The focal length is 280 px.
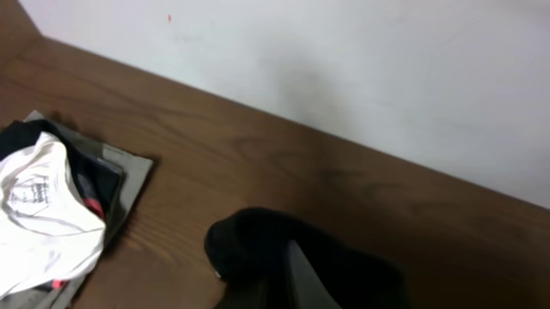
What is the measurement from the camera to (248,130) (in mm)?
602

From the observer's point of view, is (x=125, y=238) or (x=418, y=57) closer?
(x=418, y=57)

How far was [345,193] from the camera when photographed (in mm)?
563

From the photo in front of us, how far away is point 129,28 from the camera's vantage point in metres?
0.537

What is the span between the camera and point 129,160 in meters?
0.498

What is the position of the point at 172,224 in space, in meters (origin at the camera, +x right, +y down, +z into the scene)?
(-0.184, 0.122, 0.487)

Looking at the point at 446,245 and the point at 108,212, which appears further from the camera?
the point at 446,245

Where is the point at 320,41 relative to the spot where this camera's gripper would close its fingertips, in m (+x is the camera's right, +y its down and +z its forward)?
(0.067, -0.209, 0.335)

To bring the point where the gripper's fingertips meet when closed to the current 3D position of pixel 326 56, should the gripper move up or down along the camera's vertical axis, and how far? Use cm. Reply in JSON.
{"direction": "up", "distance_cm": 19.3}

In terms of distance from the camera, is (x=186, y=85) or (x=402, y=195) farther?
(x=186, y=85)

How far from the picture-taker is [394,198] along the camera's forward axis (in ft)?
1.881

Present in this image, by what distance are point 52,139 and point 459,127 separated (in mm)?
669

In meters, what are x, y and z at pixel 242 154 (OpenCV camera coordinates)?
(-0.071, 0.000, 0.572)

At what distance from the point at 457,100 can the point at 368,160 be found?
0.214 metres

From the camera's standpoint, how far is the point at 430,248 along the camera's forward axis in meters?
0.535

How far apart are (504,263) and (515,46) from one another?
16.79 inches

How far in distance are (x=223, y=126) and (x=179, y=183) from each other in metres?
0.152

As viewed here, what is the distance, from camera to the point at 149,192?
507mm

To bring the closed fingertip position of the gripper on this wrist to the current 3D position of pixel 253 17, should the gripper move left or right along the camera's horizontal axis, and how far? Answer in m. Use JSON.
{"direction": "left", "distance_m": 0.035}

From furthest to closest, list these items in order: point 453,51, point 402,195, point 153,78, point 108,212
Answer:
1. point 153,78
2. point 402,195
3. point 108,212
4. point 453,51

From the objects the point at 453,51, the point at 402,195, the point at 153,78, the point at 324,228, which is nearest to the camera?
the point at 453,51

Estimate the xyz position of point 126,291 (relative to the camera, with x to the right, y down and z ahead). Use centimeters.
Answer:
(-23.4, 21.3, 43.0)

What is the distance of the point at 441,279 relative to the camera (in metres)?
0.510

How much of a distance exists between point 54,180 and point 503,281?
78.8 cm

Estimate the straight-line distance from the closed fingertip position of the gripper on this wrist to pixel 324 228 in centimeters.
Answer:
44.9

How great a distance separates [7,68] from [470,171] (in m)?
1.003

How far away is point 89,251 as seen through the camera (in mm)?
387
